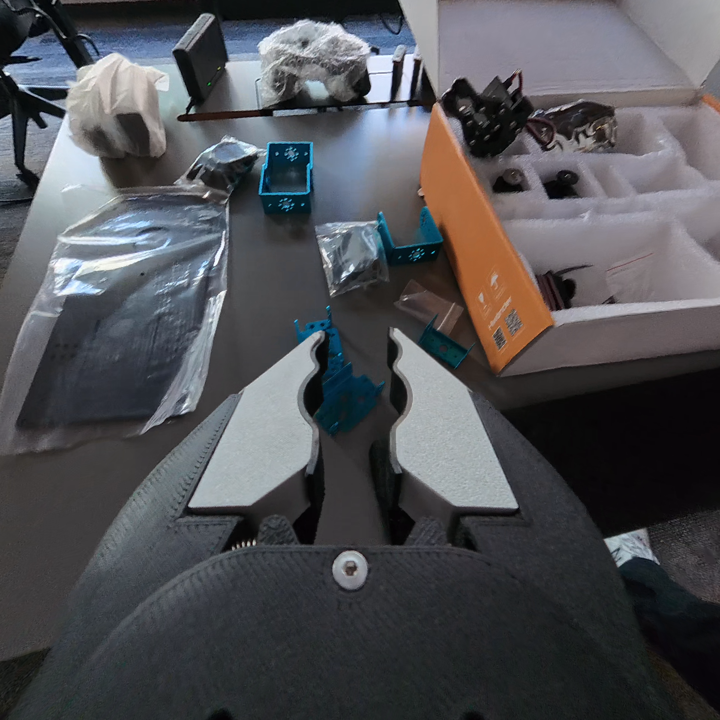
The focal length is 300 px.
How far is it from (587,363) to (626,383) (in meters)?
0.037

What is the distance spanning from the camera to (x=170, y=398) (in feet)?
0.834

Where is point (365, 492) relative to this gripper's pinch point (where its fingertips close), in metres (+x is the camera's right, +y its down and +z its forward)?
(0.004, 0.116, 0.078)

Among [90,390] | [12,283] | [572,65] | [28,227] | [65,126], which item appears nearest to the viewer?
[90,390]

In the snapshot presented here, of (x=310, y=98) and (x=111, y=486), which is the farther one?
(x=310, y=98)

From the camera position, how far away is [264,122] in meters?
0.444

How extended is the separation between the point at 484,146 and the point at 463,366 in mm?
215

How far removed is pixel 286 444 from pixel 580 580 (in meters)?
0.064

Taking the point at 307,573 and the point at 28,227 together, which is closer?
the point at 307,573

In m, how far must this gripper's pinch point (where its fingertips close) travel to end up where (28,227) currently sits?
0.431

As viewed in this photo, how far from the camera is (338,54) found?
0.438m

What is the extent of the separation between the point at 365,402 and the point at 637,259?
0.289m

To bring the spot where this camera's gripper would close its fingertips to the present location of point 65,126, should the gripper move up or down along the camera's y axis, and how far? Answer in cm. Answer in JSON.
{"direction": "up", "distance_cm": 30.5}

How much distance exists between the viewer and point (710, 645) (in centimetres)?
37.5

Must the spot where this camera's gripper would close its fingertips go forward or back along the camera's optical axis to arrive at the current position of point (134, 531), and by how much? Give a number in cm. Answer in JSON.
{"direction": "back", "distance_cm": 9.3}

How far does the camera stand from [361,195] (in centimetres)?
38.1

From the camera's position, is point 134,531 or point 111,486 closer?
point 134,531

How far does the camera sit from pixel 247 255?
0.331 m

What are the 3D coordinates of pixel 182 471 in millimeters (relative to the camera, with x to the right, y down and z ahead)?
(-42, 26, 71)

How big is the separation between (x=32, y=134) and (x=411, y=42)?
2.393 metres

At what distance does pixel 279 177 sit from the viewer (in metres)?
0.390

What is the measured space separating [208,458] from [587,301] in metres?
0.361

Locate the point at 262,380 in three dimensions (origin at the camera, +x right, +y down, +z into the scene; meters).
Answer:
(-0.032, 0.007, 0.101)

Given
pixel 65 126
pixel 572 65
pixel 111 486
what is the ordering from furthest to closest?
pixel 65 126 → pixel 572 65 → pixel 111 486

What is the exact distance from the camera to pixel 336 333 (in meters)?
0.288

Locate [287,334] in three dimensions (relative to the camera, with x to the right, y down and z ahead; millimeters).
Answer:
(-69, -25, 289)

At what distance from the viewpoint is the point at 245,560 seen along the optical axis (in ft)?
0.169
